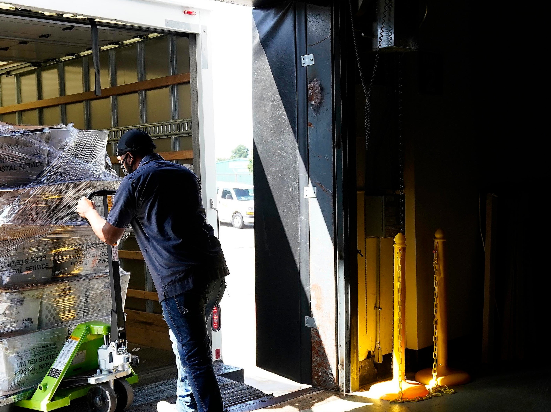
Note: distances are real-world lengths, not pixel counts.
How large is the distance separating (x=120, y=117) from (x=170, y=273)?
309 cm

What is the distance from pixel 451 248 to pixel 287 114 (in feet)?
6.55

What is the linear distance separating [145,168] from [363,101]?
225cm

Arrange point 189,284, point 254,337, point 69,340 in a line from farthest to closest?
point 254,337, point 69,340, point 189,284

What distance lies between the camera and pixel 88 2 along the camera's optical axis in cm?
581

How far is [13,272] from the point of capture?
217 inches

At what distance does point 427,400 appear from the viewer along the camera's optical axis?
5918 mm

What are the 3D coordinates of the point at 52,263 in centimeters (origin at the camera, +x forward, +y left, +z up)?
(587, 180, -46)

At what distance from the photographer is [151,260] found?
4725 mm

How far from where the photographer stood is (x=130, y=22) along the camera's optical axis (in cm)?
599

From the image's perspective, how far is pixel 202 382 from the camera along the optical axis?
15.1 feet

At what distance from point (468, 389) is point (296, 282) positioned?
1717mm

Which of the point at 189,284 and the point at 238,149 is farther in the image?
the point at 238,149

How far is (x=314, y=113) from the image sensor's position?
6.09 meters

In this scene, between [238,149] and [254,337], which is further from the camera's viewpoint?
[238,149]

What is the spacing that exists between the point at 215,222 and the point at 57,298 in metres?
1.48

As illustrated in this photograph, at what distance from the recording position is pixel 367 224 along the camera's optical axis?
6.23 m

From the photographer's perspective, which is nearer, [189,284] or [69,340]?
[189,284]

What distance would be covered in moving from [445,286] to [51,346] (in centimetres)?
343

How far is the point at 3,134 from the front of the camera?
552cm

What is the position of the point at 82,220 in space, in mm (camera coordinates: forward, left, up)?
(5993, 1590, -116)

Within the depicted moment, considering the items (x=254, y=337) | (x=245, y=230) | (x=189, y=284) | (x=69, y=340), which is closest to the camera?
(x=189, y=284)

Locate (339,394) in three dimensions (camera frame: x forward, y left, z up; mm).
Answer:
(6047, -528, -1564)
